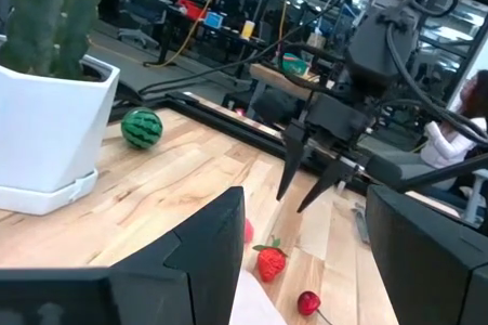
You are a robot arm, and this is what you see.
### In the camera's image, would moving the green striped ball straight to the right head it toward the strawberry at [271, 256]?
Yes

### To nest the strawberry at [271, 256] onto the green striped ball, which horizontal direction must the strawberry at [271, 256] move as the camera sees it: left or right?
Left

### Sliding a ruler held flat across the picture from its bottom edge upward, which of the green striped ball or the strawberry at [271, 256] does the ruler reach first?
The strawberry

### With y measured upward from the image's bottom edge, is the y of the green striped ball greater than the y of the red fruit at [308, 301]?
Yes

